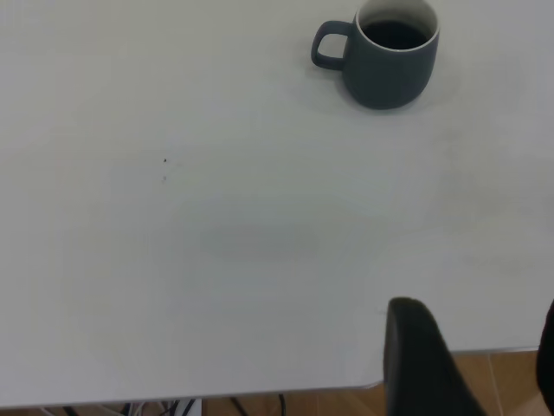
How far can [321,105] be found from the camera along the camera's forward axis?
1.888 ft

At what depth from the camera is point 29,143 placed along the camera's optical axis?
1.829ft

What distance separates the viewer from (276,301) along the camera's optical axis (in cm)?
48.2

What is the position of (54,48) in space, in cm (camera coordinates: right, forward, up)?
(-26.1, 61.2, 18.9)

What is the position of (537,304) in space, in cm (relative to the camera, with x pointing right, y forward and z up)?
(22.6, 47.5, -8.0)

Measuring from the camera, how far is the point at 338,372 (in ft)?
1.494

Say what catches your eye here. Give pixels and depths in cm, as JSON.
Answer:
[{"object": "mug", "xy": [389, 56], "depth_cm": 49.6}]

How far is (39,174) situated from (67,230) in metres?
0.074

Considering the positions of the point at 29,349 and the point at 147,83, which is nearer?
the point at 29,349

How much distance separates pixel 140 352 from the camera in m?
0.465

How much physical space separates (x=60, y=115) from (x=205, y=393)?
332mm

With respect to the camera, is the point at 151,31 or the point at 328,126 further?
the point at 151,31

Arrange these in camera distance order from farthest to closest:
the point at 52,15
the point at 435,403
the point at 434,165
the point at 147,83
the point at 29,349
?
1. the point at 52,15
2. the point at 147,83
3. the point at 434,165
4. the point at 29,349
5. the point at 435,403

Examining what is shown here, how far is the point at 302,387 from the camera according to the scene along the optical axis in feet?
1.479

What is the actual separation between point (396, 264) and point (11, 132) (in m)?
0.419

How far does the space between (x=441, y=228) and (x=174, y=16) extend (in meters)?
0.392

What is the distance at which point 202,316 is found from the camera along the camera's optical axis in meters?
0.477

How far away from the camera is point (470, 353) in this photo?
463 mm
